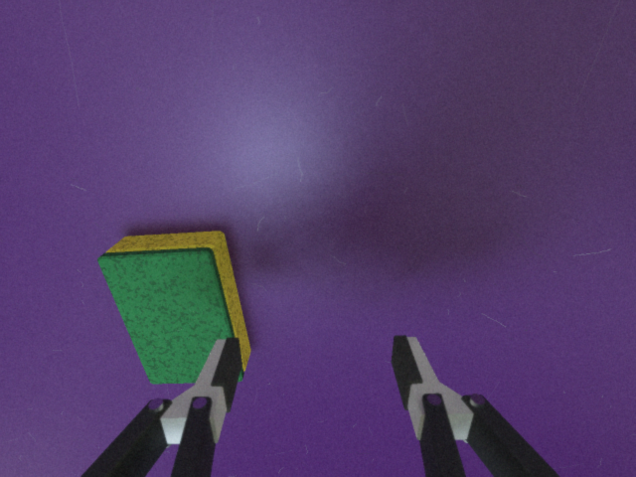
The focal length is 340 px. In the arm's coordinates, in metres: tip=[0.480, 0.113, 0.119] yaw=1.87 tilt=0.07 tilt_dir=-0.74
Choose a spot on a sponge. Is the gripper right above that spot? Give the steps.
Sponge: at (176, 300)
Spot straight below the gripper: (321, 283)
Offset right in the image ~ -0.075 m
Offset up in the image ~ 0.005 m (measured parallel to the ground, though from here the point appears below the landing spot)
Image right, in the arm's axes = (cos(yaw), sin(yaw)) = (cos(1.87), sin(1.87)) = (-0.295, 0.956)
Image up, in the arm's axes = (-sin(yaw), cos(yaw)) = (-0.956, -0.295)
Move = offset right * image right + offset up * image up = -0.075 * (-0.295, 0.956) + 0.005 * (-0.956, -0.295) = (0.017, -0.073) m
Target = tip + move = (0.480, 0.113) + (0.017, -0.073) = (0.497, 0.040) m
Distance to move = sqrt(0.017**2 + (-0.073)**2) = 0.075 m
Lined up (within 0.02 m)? 0.075 >= 0.02, so no
